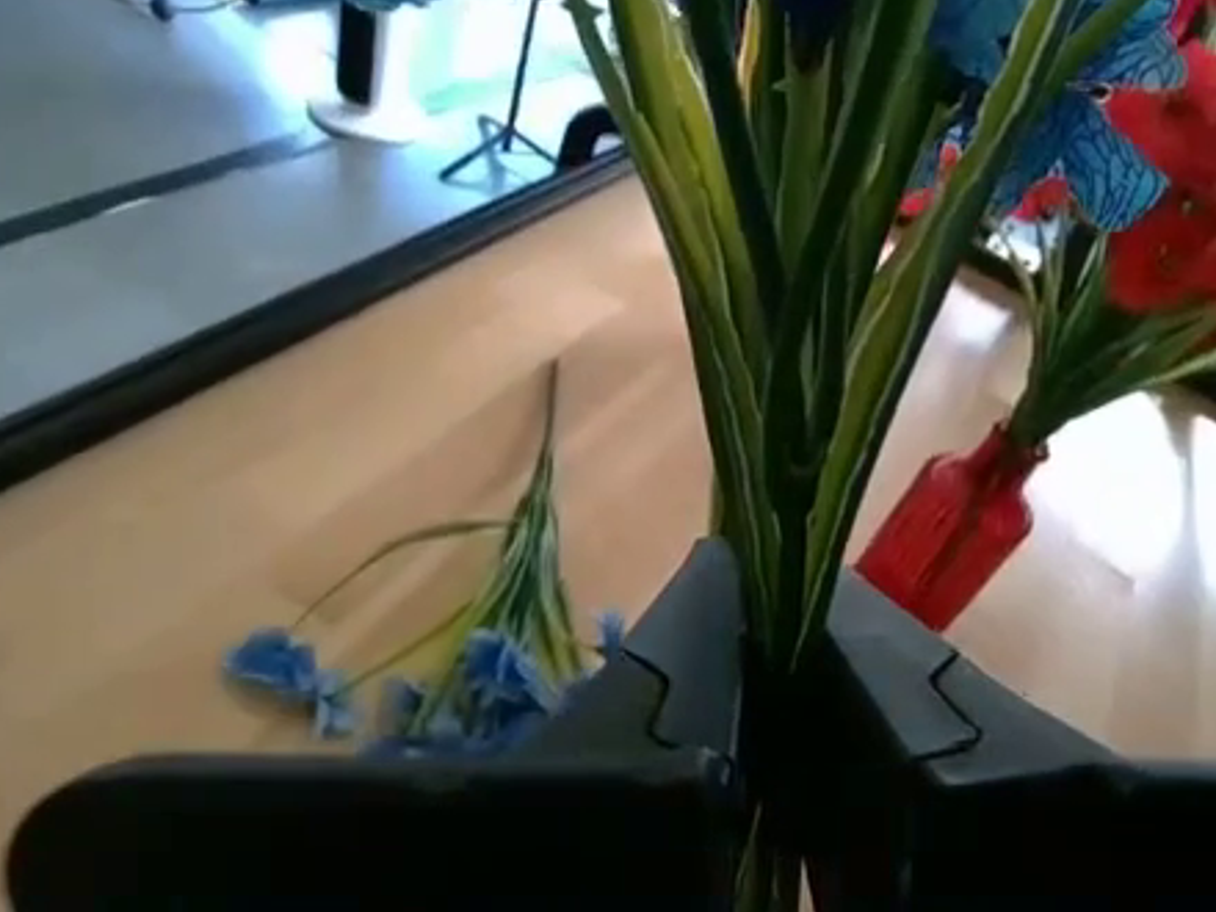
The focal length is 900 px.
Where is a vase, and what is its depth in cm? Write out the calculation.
Pixel: (954, 529)
Opposite edges: (913, 483), (1010, 556)
Size in pixels = sqrt((1010 - 913)^2 + (556 - 483)^2) = 121 px
True size ≈ 5.9 cm
Depth = focal length * true size / size in pixels = 900 * 5.9 / 121 = 43.9 cm
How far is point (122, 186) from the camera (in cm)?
185.2
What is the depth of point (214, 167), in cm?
200.3
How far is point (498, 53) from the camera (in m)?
2.998
